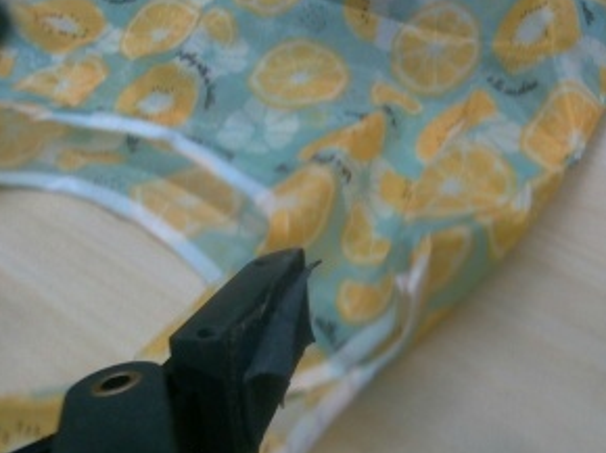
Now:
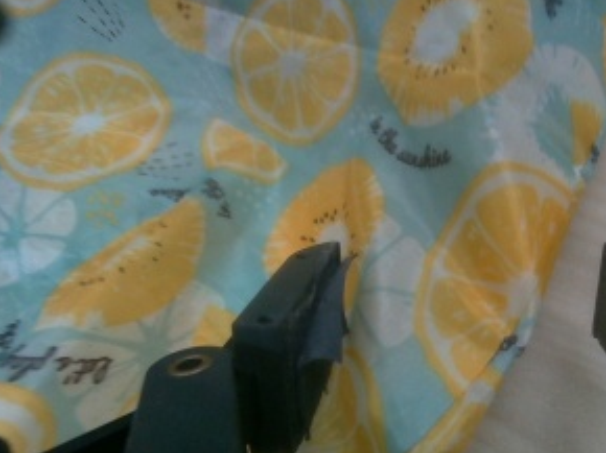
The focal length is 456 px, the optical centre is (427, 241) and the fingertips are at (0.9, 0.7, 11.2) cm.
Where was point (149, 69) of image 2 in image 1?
[337, 51]
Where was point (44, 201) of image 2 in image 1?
[279, 114]
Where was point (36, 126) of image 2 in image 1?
[271, 76]
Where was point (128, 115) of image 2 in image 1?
[324, 74]
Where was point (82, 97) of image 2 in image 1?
[296, 62]
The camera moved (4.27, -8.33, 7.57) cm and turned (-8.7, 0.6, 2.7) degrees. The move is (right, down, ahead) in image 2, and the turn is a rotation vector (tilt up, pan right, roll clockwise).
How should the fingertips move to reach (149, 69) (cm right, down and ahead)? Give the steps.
In image 1: (337, 51)
Lens distortion: small
Without the rotation = (337, 51) rotated by (8.7, -0.6, -2.7) degrees = (313, -32)
Parallax in x = 313 - 149 = 164 px
Pixels from centre = 313 - 427 = -114 px
Depth = (focal length * move right - pixels from centre * move ahead) / parallax = (456 * 4.27 - (-114) * 7.57) / 164 = (1947.12 - (-862.98)) / 164 = 2810.1 / 164 = 17.1 cm
Right of the camera = (x - centre x) * depth / focal length = (149 - 427) * 17.1 / 456 = -10.4 cm
Down from the camera = (y - centre y) * depth / focal length = (69 - 241) * 17.1 / 456 = -6.5 cm
From the fingertips = (right, down, depth) - fingertips = (-10.4, -6.5, 17.1) - (0.9, 0.7, 11.2) = (-11.3, -7.2, 5.9) cm
If I closed now, would that point be between the fingertips? no
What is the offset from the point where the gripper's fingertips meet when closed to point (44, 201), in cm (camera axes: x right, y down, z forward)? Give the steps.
In image 1: (279, 114)
Lens distortion: small
Without the rotation = (279, 114) rotated by (8.7, -0.6, -2.7) degrees = (257, 43)
Parallax in x = 257 - 44 = 213 px
Pixels from centre = 257 - 427 = -170 px
Depth = (focal length * move right - pixels from centre * move ahead) / parallax = (456 * 4.27 - (-170) * 7.57) / 213 = (1947.12 - (-1286.9)) / 213 = 3234.02 / 213 = 15.2 cm
Right of the camera = (x - centre x) * depth / focal length = (44 - 427) * 15.2 / 456 = -12.8 cm
Down from the camera = (y - centre y) * depth / focal length = (201 - 241) * 15.2 / 456 = -1.3 cm
From the fingertips = (right, down, depth) - fingertips = (-12.8, -1.3, 15.2) - (0.9, 0.7, 11.2) = (-13.7, -2.0, 4.0) cm
If I closed now, would that point be between the fingertips? no
